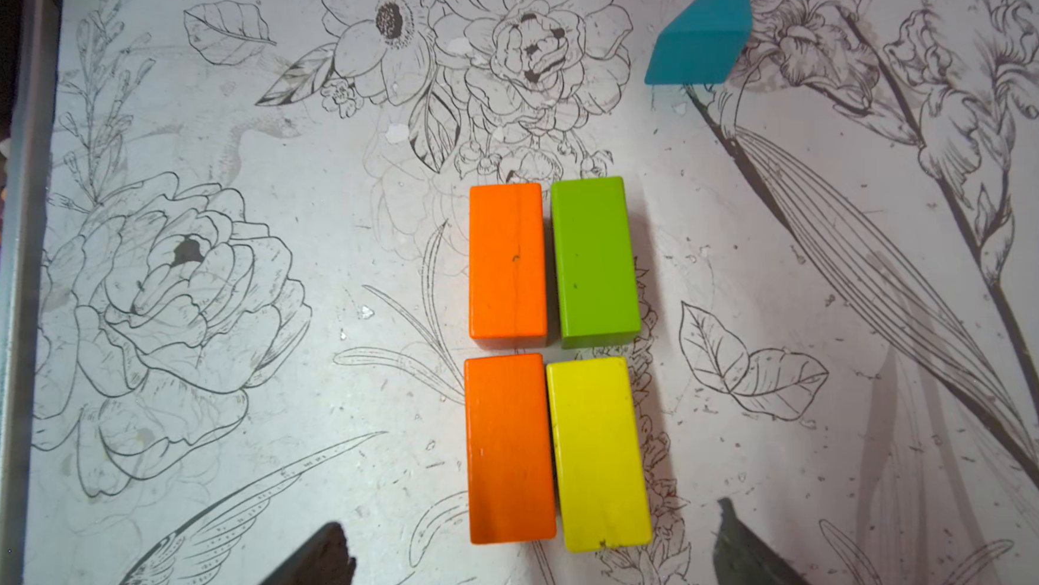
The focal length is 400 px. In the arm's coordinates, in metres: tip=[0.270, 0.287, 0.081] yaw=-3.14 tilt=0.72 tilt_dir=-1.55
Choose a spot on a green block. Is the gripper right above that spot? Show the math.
Green block: pixel (591, 258)
Spot straight below the gripper: (531, 510)
Error right in the picture ≈ 0.023 m
Error up in the picture ≈ 0.086 m
Picture right, in the arm's axes = (cos(yaw), sin(yaw)) = (cos(-3.14), sin(-3.14)) = (-1.000, -0.002)
Picture up, in the arm's axes = (-sin(yaw), cos(yaw)) = (0.002, -1.000)
Move = error right * picture right + error up * picture up = 0.023 * (-1.000, -0.002) + 0.086 * (0.002, -1.000) = (-0.023, -0.086) m
Goal = tip + move = (0.270, 0.287) + (-0.023, -0.086) = (0.247, 0.201) m
Distance to move = sqrt((-0.023)^2 + (-0.086)^2) = 0.089 m
Lined up (within 0.02 m)? 0.089 >= 0.02, so no
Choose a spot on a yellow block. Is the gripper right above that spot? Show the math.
Yellow block: pixel (597, 455)
Spot straight below the gripper: (531, 510)
Error right in the picture ≈ 0.023 m
Error up in the picture ≈ 0.018 m
Picture right, in the arm's axes = (cos(yaw), sin(yaw)) = (cos(-3.14), sin(-3.14)) = (-1.000, -0.002)
Picture up, in the arm's axes = (-sin(yaw), cos(yaw)) = (0.002, -1.000)
Move = error right * picture right + error up * picture up = 0.023 * (-1.000, -0.002) + 0.018 * (0.002, -1.000) = (-0.023, -0.018) m
Goal = tip + move = (0.270, 0.287) + (-0.023, -0.018) = (0.247, 0.269) m
Distance to move = sqrt((-0.023)^2 + (-0.018)^2) = 0.029 m
Lined up (within 0.02 m)? 0.029 >= 0.02, so no
